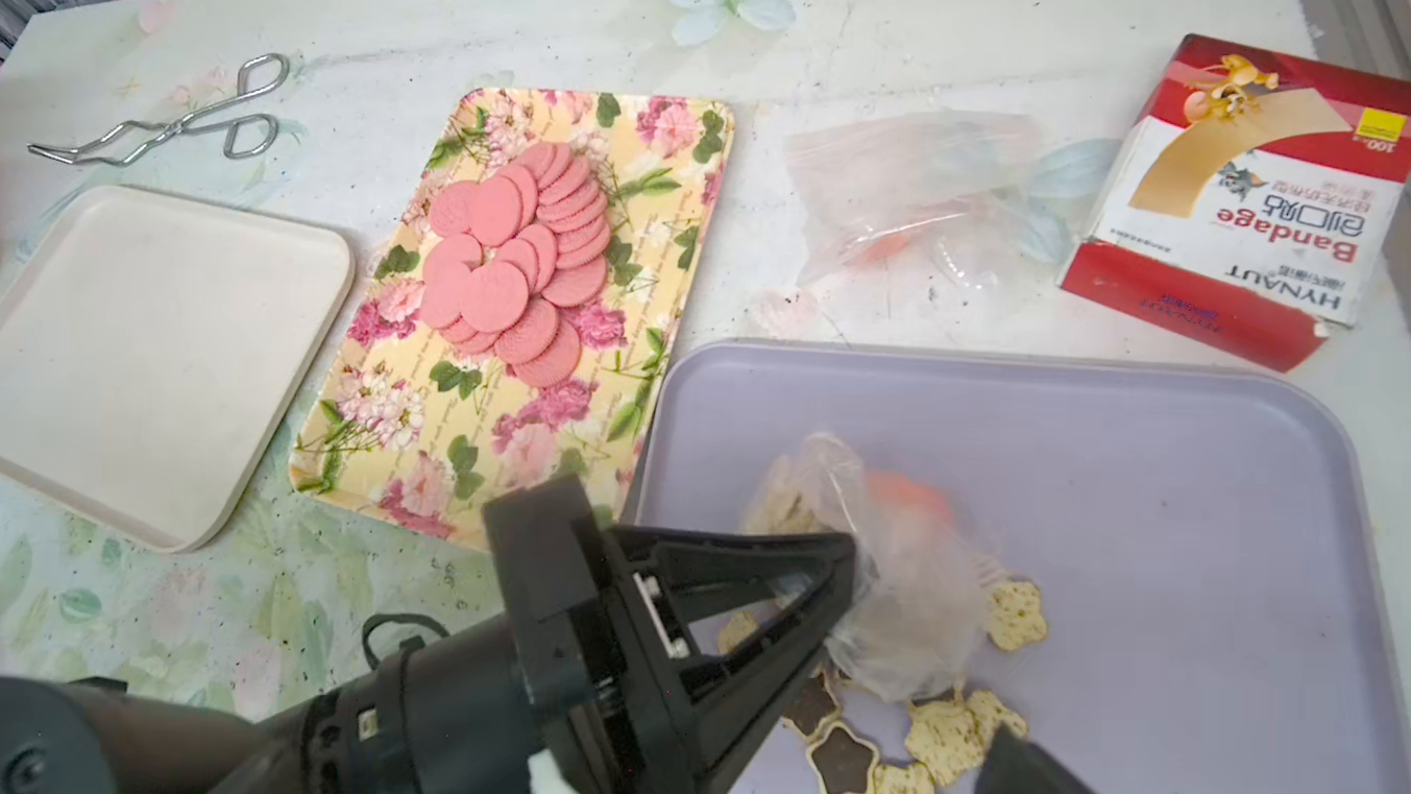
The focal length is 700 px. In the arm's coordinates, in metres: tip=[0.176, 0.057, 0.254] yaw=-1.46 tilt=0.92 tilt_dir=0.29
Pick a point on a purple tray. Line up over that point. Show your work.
Purple tray: pixel (1184, 498)
Going straight down, the gripper lands at: (738, 751)
Gap right in the picture ~ 0.185 m
Gap up in the picture ~ 0.092 m
Picture right, in the arm's axes = (cos(yaw), sin(yaw)) = (cos(-1.46), sin(-1.46)) = (0.111, -0.994)
Picture up, in the arm's axes = (-sin(yaw), cos(yaw)) = (0.994, 0.111)
Move = gap right * picture right + gap up * picture up = 0.185 * (0.111, -0.994) + 0.092 * (0.994, 0.111) = (0.112, -0.174) m
Goal = tip + move = (0.176, 0.057) + (0.112, -0.174) = (0.288, -0.117) m
Length of the move = sqrt(0.112**2 + (-0.174)**2) = 0.207 m
Lined up before moving (within 0.02 m)? 0.207 >= 0.02, so no
